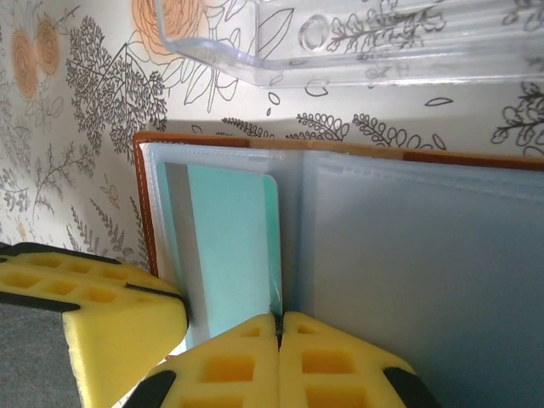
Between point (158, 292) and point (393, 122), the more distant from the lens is point (158, 292).
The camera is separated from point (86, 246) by 194 millimeters.
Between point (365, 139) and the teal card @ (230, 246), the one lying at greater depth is the teal card @ (230, 246).
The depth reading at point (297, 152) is 84 millimeters.
